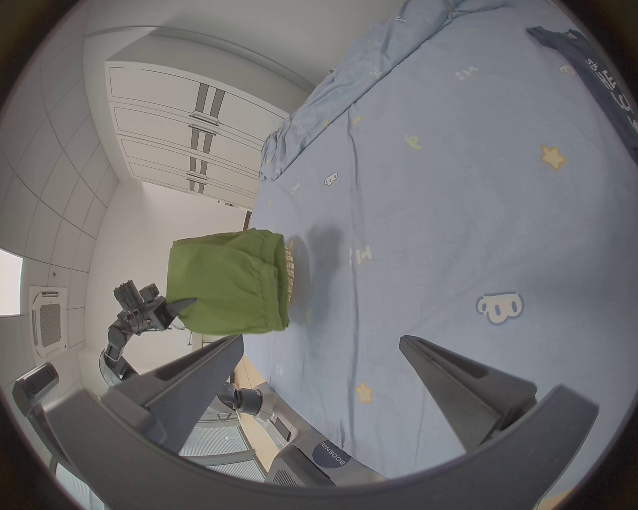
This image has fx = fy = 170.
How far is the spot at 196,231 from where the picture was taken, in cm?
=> Maybe 283.6 centimeters.
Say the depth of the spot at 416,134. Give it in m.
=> 0.250 meters from the camera.
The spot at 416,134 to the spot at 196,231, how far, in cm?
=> Around 360.8 centimeters.
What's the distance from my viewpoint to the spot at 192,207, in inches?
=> That's 109.5 inches.
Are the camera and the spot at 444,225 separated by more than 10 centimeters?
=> Yes
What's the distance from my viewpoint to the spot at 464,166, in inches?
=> The spot at 464,166 sits about 7.1 inches away.
